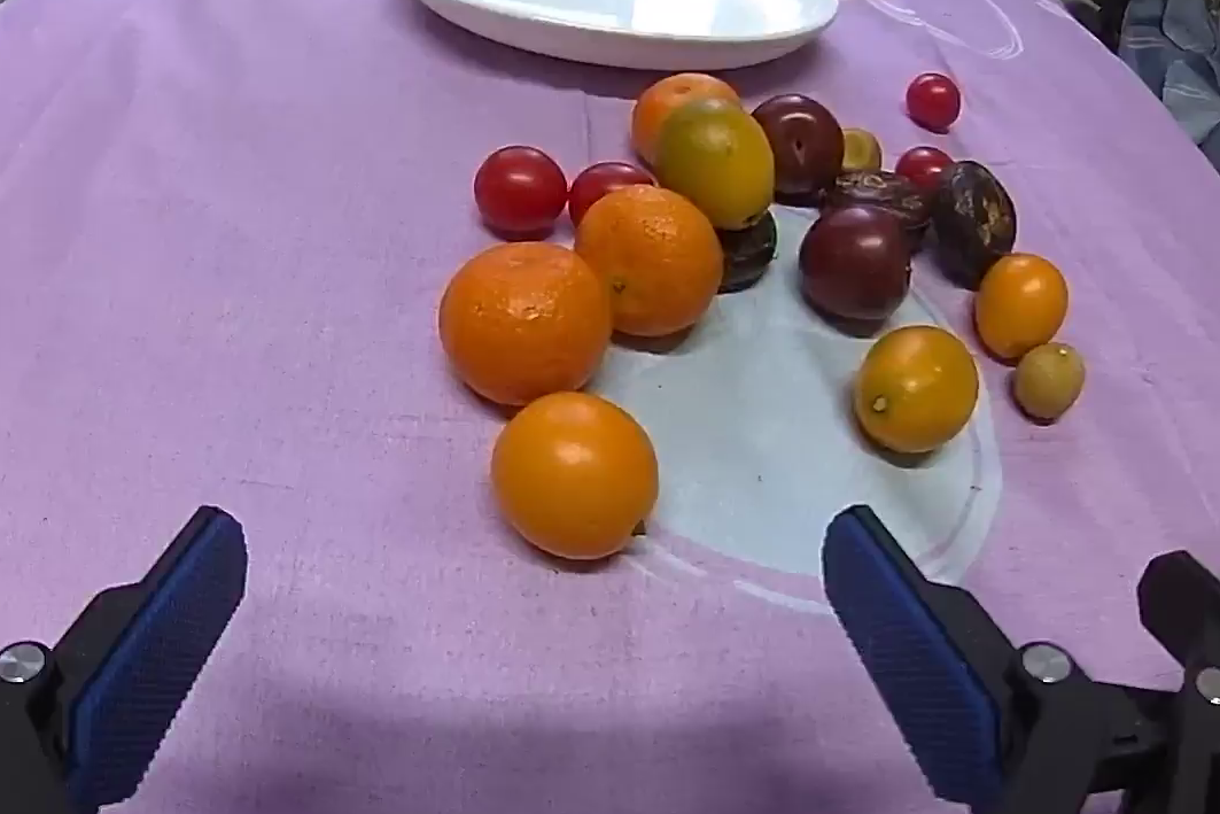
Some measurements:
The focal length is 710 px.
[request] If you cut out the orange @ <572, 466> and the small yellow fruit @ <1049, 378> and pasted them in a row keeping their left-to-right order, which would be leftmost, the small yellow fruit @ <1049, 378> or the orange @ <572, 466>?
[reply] the orange
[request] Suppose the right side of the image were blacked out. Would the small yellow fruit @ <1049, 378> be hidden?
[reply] yes
